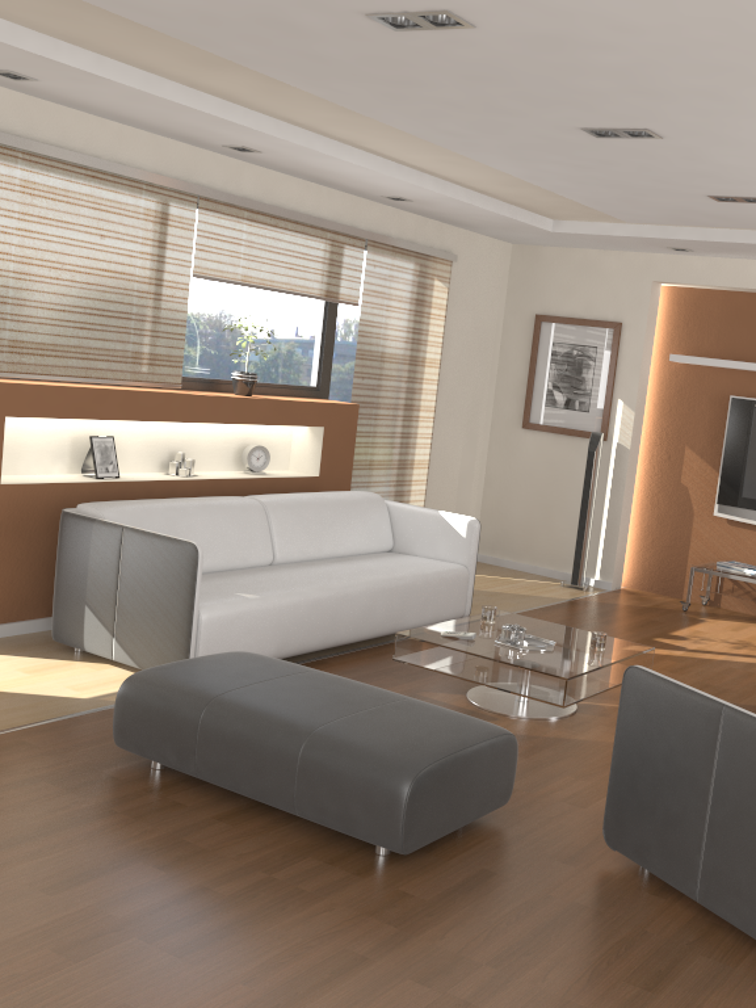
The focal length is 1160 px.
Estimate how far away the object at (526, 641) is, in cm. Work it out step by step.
Opposite edges: (496, 638), (555, 646)
Actual size ≈ 27.7 cm
Apparent size = √((555 - 496)² + (646 - 638)²) = 60 px
Distance from the camera = focal length · actual size / apparent size = 1160 · 27.7 / 60 = 535.5 cm
